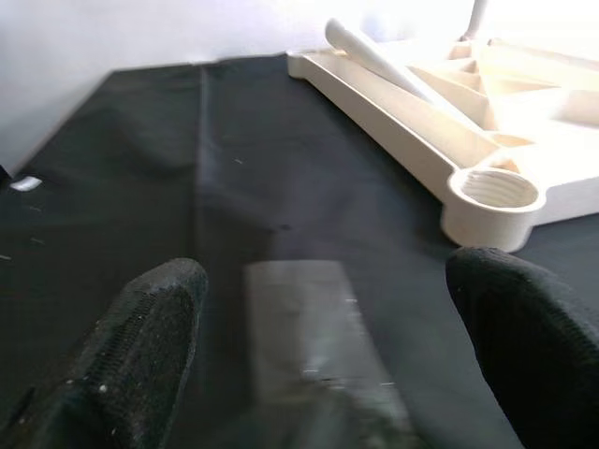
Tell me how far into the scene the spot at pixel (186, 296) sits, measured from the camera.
about 3.3 inches

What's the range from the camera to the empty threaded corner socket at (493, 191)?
about 9.2 inches

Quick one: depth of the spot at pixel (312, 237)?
about 10.0 inches

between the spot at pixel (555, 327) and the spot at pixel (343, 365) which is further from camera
the spot at pixel (343, 365)

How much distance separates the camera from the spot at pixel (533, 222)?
about 9.4 inches

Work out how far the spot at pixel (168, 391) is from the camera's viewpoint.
about 2.9 inches

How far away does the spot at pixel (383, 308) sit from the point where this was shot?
about 7.8 inches

